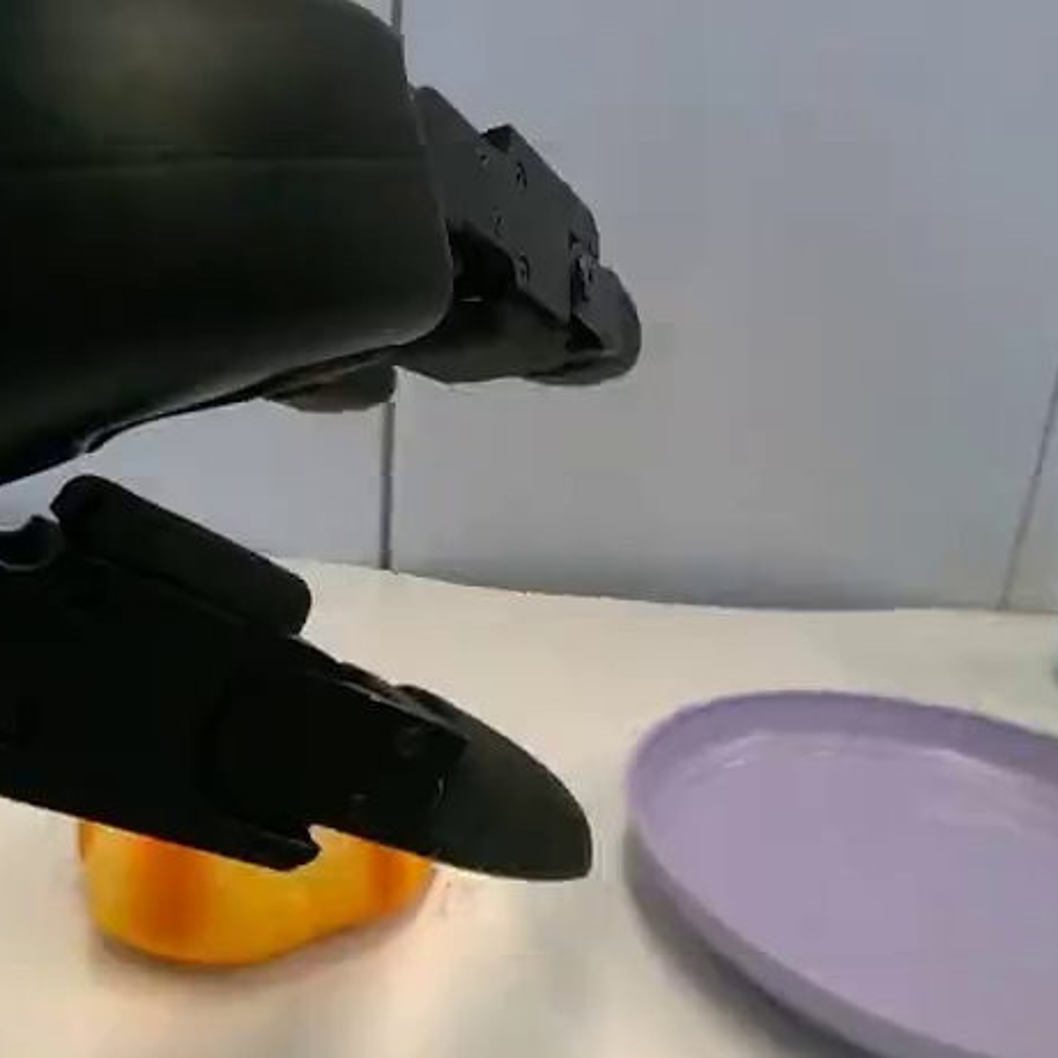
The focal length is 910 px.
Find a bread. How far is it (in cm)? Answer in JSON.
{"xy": [244, 893], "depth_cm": 23.4}
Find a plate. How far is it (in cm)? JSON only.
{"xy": [937, 884], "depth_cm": 28.8}
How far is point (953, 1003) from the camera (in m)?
0.238
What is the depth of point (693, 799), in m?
0.330
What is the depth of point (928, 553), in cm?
56.3
